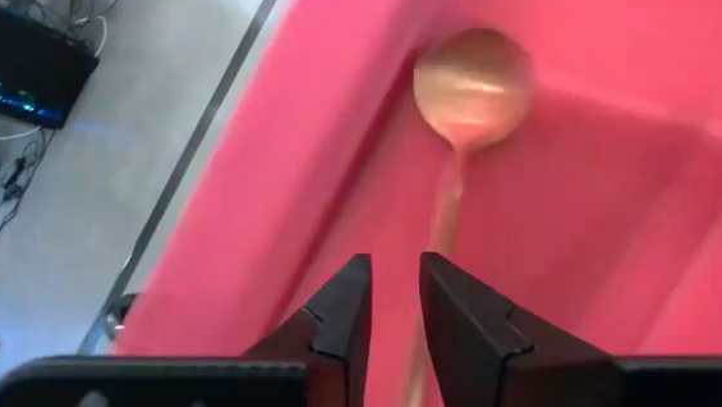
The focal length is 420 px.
Question: From the camera, how far is pixel (619, 196)?
[A] 0.438m [B] 0.233m [C] 0.124m
Answer: C

Question: Find the depth of the spoon at (465, 108).
[A] 0.070m [B] 0.033m [C] 0.318m [D] 0.149m
Answer: D

Question: Depth-wise, pixel (633, 385) or pixel (331, 106): which comes first?
[A] pixel (633, 385) [B] pixel (331, 106)
Answer: A

Question: Which one is more in the foreground, pixel (670, 149) or pixel (378, 106)?
[A] pixel (670, 149) [B] pixel (378, 106)
Answer: A

Question: Check whether pixel (313, 307) lies at a greater depth than pixel (482, 220).
[A] No [B] Yes
Answer: A

Question: Based on this photo, what's the distance between pixel (633, 385) and the spoon at (465, 108)?
[A] 0.227m [B] 0.124m
Answer: B

